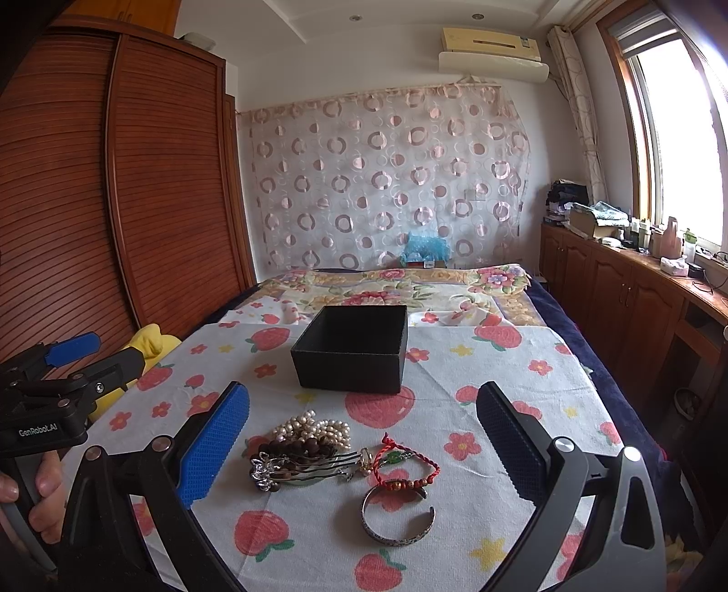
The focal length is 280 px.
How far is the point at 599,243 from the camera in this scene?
44.30 inches

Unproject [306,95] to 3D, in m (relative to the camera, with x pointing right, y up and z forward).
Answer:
(-0.462, 1.732, 1.789)

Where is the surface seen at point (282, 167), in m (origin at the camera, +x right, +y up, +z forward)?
(-0.664, 1.154, 2.048)

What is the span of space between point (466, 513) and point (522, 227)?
224.6cm

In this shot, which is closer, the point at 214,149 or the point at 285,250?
the point at 214,149

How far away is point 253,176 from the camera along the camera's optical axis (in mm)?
2107

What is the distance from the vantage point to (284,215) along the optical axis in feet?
7.284

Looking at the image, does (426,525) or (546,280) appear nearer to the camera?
(426,525)

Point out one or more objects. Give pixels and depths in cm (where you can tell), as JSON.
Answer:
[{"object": "cord bracelet", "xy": [405, 465]}, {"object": "open box", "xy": [353, 355], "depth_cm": 30.3}, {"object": "cloth", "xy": [455, 364], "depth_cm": 35.1}, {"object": "cuff bangle", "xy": [398, 519]}]

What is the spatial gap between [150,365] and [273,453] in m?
0.579

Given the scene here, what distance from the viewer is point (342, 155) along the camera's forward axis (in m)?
1.946

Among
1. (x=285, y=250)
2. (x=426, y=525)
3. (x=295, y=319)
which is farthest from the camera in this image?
(x=285, y=250)

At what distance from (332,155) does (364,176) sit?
31.4cm

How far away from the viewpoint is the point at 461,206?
6.458 ft

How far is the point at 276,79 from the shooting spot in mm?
1742

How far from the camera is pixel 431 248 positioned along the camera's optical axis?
2.082 metres

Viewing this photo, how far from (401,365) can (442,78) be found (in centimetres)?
228.8

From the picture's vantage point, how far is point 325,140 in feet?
6.281
